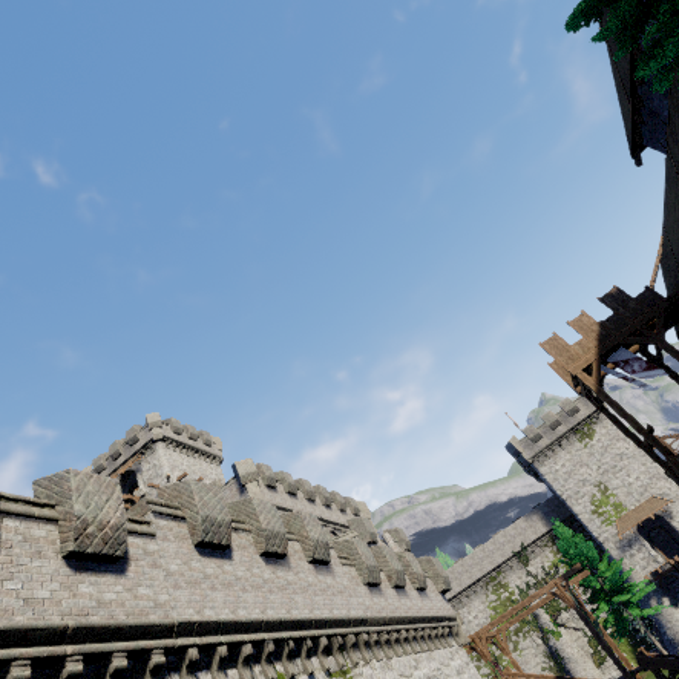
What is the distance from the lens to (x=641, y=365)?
2649 centimetres

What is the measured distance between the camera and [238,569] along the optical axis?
45.8 ft

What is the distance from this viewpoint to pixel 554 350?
2821cm

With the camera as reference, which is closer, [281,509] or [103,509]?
[103,509]

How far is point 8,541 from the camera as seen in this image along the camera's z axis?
8660 mm

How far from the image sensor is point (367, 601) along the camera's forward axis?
19.8 m

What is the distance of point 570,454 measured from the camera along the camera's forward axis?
5717 centimetres

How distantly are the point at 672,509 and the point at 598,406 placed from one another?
1238 inches

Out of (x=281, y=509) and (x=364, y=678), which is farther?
(x=281, y=509)

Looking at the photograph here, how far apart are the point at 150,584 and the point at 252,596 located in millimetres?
3681

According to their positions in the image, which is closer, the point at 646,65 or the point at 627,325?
the point at 646,65

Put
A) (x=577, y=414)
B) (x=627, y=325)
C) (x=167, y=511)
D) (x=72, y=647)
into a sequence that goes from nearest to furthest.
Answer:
(x=72, y=647)
(x=167, y=511)
(x=627, y=325)
(x=577, y=414)

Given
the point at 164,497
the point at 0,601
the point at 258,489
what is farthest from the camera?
the point at 258,489

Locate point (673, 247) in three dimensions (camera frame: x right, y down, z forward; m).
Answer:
(16.77, -4.72, 26.19)

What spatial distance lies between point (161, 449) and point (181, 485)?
38517 millimetres

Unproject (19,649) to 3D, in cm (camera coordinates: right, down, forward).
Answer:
(-526, 504, 778)

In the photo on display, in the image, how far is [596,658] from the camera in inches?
2023

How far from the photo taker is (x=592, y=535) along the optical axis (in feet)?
175

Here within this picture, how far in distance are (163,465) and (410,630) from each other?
1314 inches

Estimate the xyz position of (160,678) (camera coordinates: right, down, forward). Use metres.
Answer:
(-3.79, 7.03, 10.18)

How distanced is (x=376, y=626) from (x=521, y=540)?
44662 millimetres

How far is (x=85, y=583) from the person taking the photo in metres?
9.49

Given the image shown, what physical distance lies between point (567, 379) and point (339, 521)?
79.4 ft
